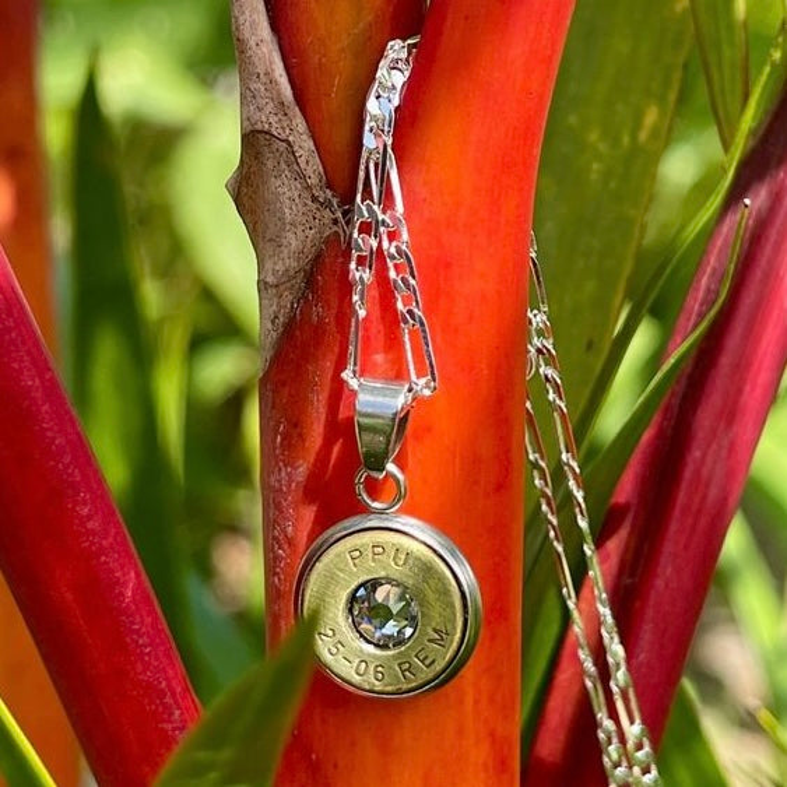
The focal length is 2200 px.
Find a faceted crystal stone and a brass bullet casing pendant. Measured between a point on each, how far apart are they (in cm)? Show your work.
Faceted crystal stone: at (383, 612), depth ≈ 16.1 cm
Brass bullet casing pendant: at (389, 604), depth ≈ 16.1 cm
Gap in the image plane ≈ 0.1 cm
Depth gap = 16.1 - 16.1 = 0.0 cm
Total distance = √(gap in the image plane² + depth gap²) = √(0.1² + 0.0²) = 0.1 cm
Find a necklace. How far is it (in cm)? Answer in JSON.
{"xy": [386, 554], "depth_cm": 15.8}
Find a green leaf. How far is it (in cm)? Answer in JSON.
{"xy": [122, 366], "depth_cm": 23.8}
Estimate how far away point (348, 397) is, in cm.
15.9
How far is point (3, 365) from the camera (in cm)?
15.7
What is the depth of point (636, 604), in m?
0.18
